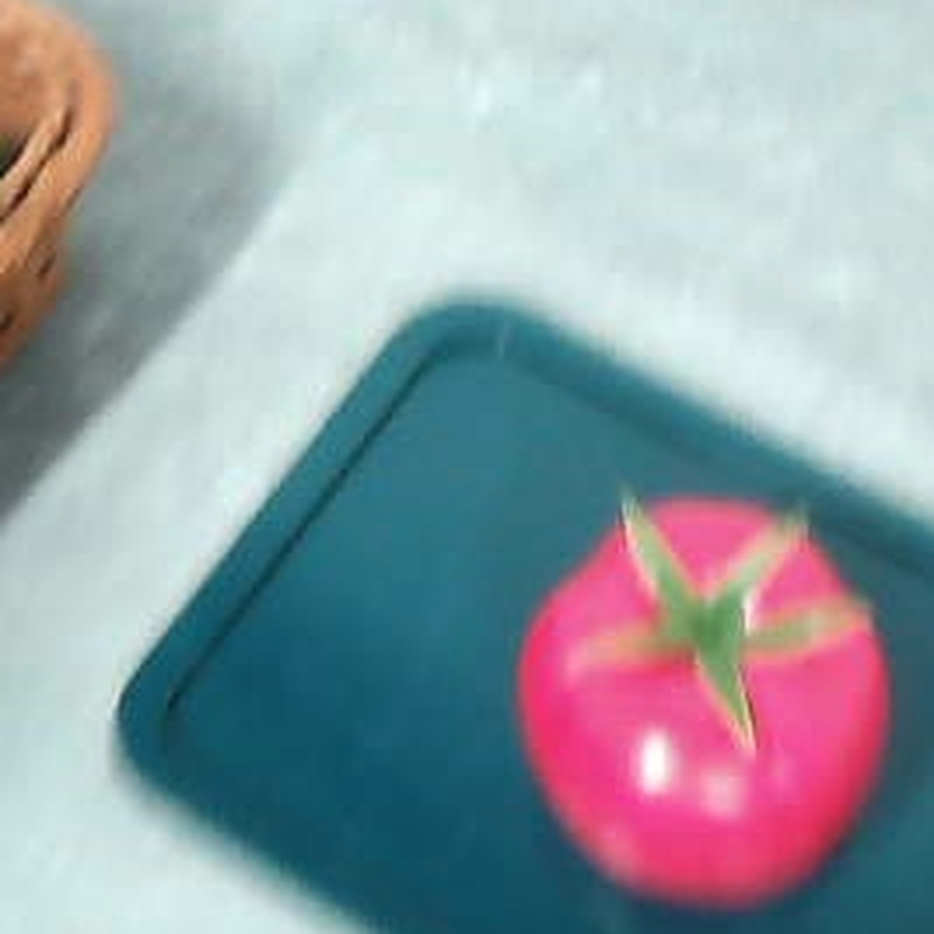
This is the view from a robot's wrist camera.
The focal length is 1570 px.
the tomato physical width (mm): 75
